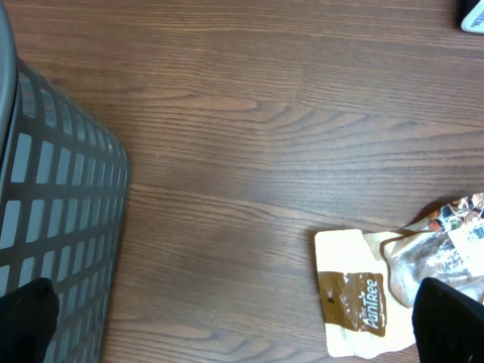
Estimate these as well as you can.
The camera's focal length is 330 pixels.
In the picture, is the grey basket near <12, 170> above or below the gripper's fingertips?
Above
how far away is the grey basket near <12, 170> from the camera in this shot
16.8 centimeters
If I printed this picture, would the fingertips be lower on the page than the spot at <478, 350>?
No
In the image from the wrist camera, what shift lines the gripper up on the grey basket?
10.6 centimeters left; 0.4 centimeters up
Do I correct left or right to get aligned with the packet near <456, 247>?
Right
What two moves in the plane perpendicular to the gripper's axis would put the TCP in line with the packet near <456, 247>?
24.4 centimeters right; 13.4 centimeters down
